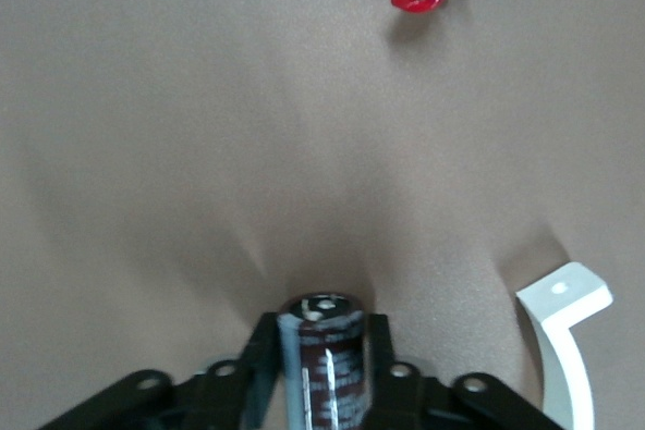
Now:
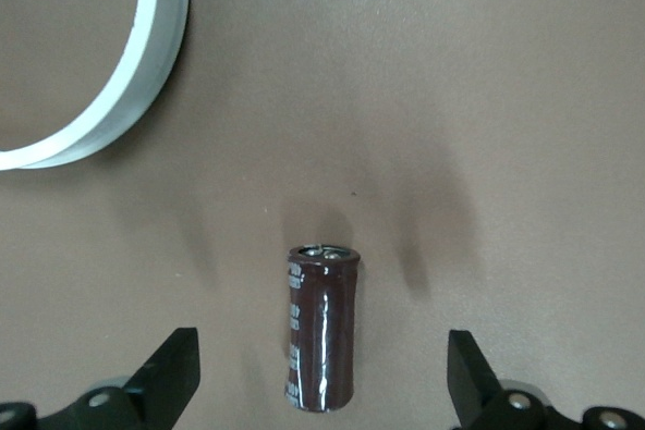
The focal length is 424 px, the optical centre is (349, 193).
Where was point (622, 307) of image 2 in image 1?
out of view
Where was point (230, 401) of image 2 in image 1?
out of view
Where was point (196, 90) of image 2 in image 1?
out of view
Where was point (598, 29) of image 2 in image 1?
out of view
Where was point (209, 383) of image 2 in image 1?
out of view
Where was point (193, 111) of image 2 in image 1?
out of view
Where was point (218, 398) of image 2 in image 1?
out of view
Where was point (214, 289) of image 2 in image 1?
out of view
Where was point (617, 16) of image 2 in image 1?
out of view
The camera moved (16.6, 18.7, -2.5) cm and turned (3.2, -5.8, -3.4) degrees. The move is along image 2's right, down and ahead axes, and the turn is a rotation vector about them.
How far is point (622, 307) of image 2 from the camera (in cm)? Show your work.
In image 1: out of view, so can't triangulate
Depth by eye ≈ 17.6 cm
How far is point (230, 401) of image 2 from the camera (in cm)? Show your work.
In image 1: out of view, so can't triangulate
Depth by eye ≈ 19.8 cm
